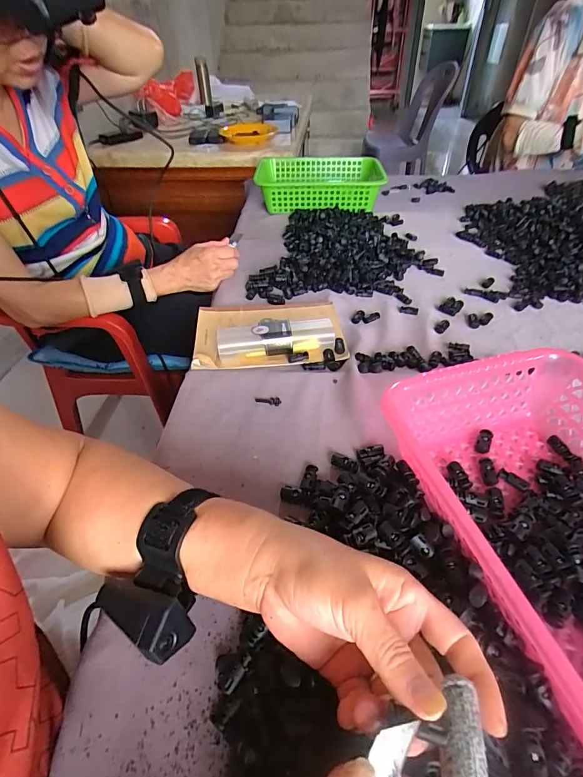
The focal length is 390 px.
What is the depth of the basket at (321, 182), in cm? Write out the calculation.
Edges: (253, 180), (387, 180)
True size ≈ 32.2 cm
Size in the image = 387 - 253 = 134 px
Depth = focal length × true size / size in the image = 390 × 32.2 / 134 = 93.7 cm
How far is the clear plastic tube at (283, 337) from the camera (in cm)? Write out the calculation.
Edges: (216, 343), (335, 332)
True size ≈ 15.8 cm
Size in the image = √((335 - 216)² + (343 - 332)²) = 120 px
Depth = focal length × true size / size in the image = 390 × 15.8 / 120 = 51.4 cm
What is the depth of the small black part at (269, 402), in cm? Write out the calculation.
Edges: (255, 398), (281, 403)
True size ≈ 3.1 cm
Size in the image = √((281 - 255)² + (403 - 398)²) = 26 px
Depth = focal length × true size / size in the image = 390 × 3.1 / 26 = 46.5 cm
